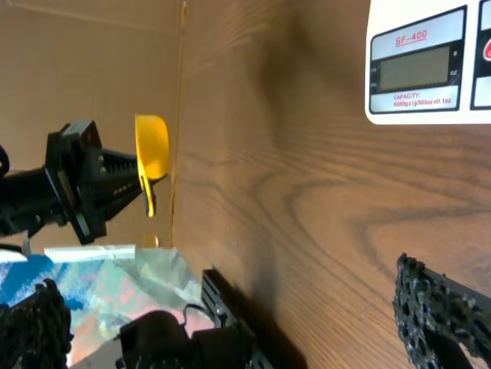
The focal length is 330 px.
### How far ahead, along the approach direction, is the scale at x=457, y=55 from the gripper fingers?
12.4 centimeters or so.

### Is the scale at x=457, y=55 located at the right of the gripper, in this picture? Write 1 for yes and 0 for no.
1

